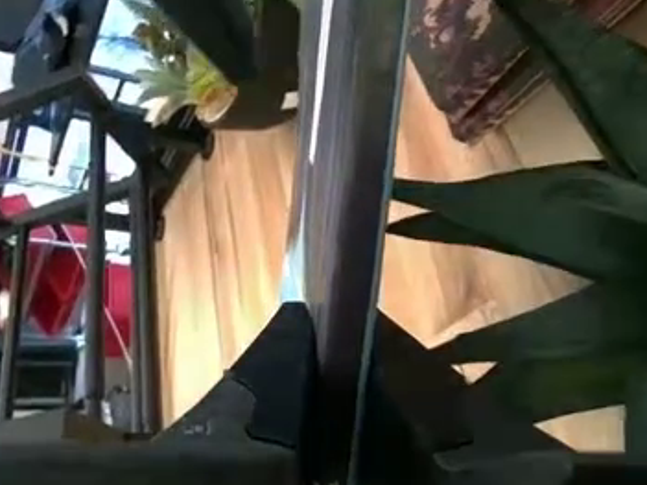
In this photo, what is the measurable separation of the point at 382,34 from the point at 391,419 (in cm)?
4.4

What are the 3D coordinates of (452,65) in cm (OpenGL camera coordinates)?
(6.3, 8.7, -29.8)

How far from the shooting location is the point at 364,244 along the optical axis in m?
0.075

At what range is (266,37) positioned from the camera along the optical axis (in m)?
0.394

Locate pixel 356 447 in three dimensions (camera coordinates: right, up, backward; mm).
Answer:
(4, -27, -81)

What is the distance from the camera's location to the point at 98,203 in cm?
46.0

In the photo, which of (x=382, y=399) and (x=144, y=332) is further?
(x=144, y=332)

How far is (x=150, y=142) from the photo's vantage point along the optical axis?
0.564 m

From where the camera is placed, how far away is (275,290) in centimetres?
42.2

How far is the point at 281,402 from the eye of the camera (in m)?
0.067

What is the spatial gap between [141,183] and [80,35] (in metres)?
2.121

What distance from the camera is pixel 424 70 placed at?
1.031 ft

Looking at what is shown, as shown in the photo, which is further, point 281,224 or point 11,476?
point 281,224

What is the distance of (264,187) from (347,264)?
389mm

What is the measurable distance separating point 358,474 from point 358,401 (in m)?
0.011

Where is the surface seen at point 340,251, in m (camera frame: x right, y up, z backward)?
(0.002, -0.001, -0.075)

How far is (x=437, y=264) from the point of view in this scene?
30.9 centimetres

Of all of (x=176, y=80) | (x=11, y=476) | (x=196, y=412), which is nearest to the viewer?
(x=11, y=476)

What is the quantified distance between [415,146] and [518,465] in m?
0.302

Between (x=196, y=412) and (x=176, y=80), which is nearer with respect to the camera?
(x=196, y=412)

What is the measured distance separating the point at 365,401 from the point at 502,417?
18 mm

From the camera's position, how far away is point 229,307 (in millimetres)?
485

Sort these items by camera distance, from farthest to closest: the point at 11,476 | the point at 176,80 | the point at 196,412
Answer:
the point at 176,80 → the point at 196,412 → the point at 11,476
